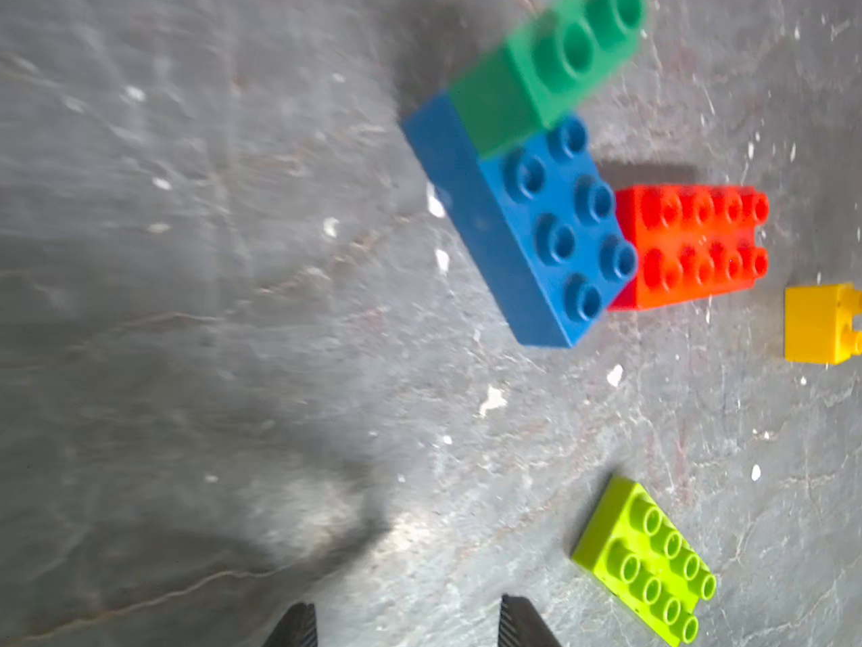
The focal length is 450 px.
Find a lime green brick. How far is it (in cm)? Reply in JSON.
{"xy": [570, 46], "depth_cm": 7.8}
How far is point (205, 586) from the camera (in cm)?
9.4
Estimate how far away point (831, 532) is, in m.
0.26
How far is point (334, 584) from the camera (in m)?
0.11
